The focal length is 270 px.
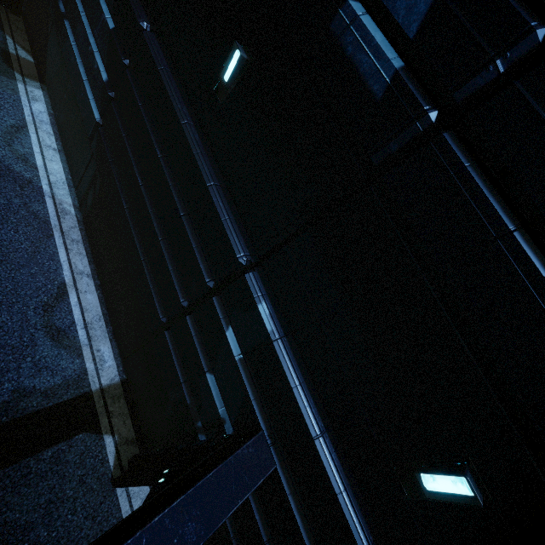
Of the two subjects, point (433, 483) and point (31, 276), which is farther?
point (31, 276)

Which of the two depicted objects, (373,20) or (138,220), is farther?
(138,220)

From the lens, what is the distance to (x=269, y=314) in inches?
173

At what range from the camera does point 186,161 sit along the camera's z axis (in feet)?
17.4

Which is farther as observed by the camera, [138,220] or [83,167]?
[83,167]

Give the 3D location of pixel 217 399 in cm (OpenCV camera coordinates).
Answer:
(-105, 243, 521)

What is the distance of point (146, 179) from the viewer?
245 inches

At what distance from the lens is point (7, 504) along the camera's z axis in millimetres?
5383

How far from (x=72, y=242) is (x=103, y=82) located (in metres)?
4.69

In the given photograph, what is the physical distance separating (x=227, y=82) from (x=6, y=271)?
735 centimetres

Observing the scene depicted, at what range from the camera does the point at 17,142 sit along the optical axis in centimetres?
884

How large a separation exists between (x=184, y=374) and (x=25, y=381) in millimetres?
3919

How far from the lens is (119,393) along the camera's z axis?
7594 millimetres

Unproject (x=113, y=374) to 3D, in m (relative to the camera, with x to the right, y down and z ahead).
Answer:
(-4.50, 2.88, 7.71)

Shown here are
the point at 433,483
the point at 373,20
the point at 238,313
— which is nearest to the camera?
the point at 433,483

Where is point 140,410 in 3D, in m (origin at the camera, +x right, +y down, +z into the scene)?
(-3.59, 3.76, 7.45)

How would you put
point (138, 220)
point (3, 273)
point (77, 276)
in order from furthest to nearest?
point (77, 276)
point (3, 273)
point (138, 220)

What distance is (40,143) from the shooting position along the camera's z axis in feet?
30.8

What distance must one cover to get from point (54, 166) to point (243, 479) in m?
11.1

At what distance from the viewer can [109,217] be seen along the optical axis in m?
7.93

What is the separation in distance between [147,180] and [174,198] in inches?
44.8

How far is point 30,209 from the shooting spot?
26.8ft

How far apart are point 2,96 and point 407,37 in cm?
1276
